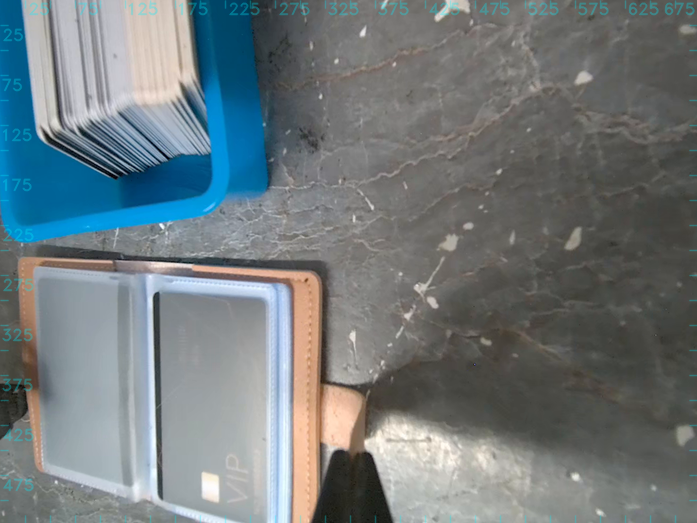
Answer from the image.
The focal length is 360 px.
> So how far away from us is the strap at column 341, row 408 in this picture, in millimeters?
135 millimeters
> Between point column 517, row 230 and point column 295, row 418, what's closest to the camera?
point column 517, row 230
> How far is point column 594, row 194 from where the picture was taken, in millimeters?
108 millimeters
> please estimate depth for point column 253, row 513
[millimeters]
142 millimeters
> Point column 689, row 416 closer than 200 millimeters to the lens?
yes
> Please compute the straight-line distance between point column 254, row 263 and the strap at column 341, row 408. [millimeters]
64 millimeters
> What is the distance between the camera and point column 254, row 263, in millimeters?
147 millimeters
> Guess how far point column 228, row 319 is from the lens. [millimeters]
143 millimeters
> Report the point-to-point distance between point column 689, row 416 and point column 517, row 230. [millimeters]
70 millimeters
